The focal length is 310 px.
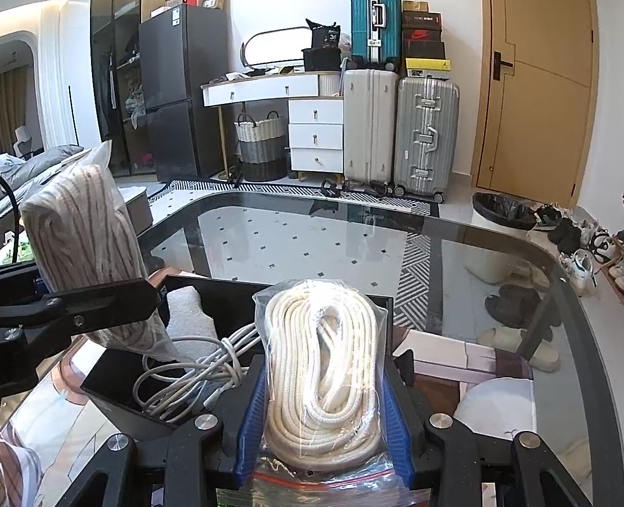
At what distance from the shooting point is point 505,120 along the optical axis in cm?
169.4

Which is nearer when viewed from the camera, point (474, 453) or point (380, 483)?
point (474, 453)

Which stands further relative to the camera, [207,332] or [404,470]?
[207,332]

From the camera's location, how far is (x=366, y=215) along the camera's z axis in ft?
1.650

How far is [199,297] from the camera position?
0.216 meters

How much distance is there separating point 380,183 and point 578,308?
5.285 feet

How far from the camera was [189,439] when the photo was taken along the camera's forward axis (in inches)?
2.56

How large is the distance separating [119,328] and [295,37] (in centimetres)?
231.4

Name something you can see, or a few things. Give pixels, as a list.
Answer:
- white rope (323, 368)
- black bin (129, 392)

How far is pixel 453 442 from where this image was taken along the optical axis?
0.061 meters

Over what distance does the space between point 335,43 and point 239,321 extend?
6.113 ft

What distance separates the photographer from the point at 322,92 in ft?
5.421

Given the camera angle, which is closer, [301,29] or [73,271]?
[73,271]

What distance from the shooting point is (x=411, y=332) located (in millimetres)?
267

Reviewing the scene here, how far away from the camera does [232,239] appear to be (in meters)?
0.453

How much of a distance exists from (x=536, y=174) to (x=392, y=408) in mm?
2463

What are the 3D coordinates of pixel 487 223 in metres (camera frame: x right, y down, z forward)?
(0.599, -0.117, 0.923)

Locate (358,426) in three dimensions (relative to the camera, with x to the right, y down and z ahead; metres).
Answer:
(0.016, 0.059, 0.092)
